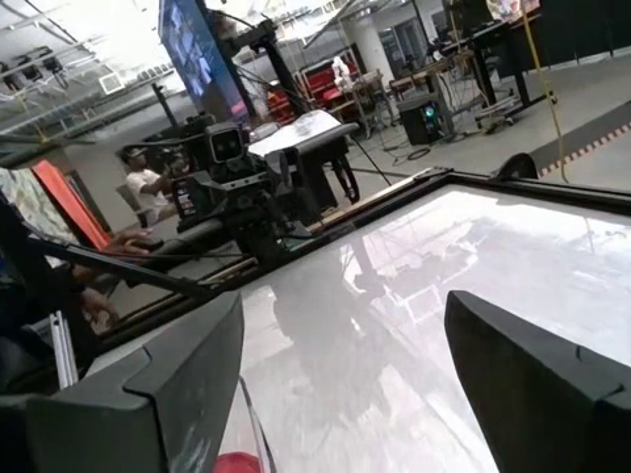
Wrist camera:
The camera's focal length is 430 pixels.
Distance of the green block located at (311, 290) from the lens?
no green block in this image
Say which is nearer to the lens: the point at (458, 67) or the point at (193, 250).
the point at (193, 250)
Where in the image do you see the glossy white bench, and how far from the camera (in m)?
(510, 263), 0.47 m
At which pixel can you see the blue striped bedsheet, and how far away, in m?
not found
